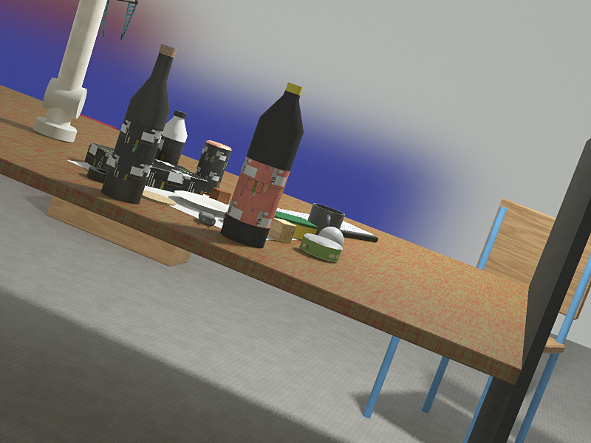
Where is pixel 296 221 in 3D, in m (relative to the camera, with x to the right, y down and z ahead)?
(0.002, -0.001, 1.929)

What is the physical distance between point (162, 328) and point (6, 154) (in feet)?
5.22

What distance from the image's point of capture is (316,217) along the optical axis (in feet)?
6.57

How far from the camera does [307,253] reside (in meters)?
1.80

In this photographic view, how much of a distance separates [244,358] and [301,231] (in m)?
1.38

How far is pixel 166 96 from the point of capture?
5.475 feet

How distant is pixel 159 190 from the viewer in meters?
1.94

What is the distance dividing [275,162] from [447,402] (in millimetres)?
2193

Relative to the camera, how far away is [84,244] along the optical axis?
4.05 metres

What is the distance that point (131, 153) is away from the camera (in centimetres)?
165.5

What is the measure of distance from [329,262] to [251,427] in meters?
0.98

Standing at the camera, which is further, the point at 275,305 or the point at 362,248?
the point at 275,305

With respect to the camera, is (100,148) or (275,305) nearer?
(100,148)

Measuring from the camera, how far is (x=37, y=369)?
2480mm

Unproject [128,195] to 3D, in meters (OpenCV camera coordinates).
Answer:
(-0.314, -0.049, 1.671)

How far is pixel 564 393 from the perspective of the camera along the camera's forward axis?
444.0 cm

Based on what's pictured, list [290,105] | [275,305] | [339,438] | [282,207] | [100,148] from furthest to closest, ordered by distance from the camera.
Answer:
1. [275,305]
2. [339,438]
3. [282,207]
4. [100,148]
5. [290,105]
